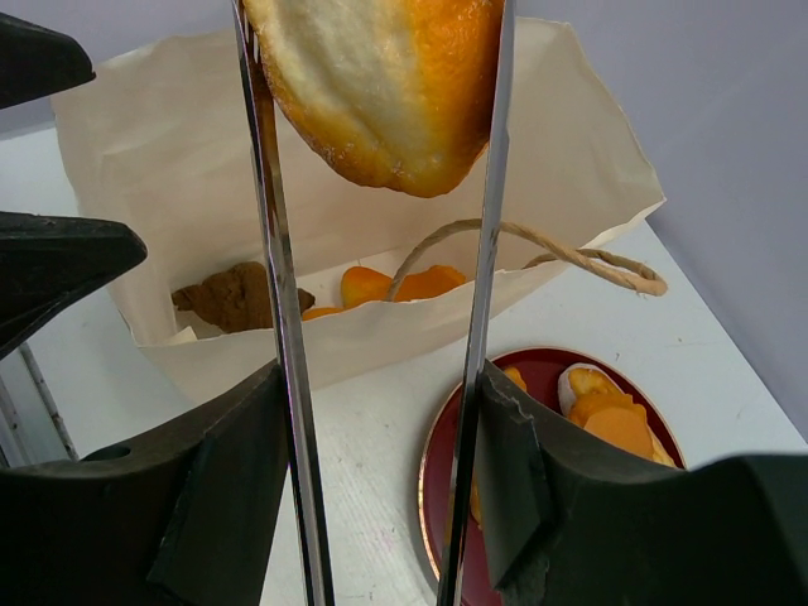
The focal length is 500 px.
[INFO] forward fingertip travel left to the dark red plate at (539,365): 21.6 cm
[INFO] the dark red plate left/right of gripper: right
